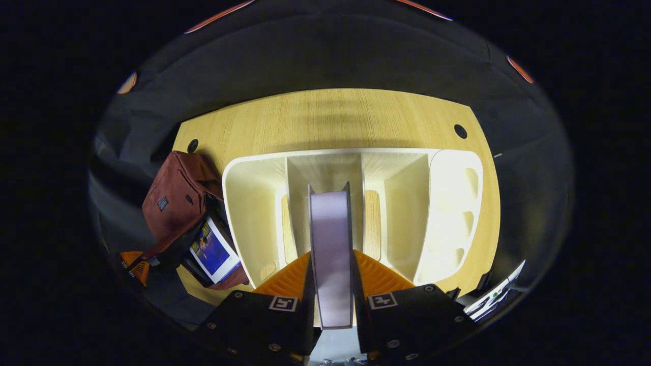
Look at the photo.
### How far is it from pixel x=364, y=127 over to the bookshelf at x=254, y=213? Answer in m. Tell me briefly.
approx 0.328 meters

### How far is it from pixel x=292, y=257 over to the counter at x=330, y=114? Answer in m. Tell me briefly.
approx 0.398 meters

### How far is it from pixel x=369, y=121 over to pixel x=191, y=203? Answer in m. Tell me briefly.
approx 0.471 meters

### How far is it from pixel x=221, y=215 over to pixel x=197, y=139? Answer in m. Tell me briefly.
approx 0.321 meters

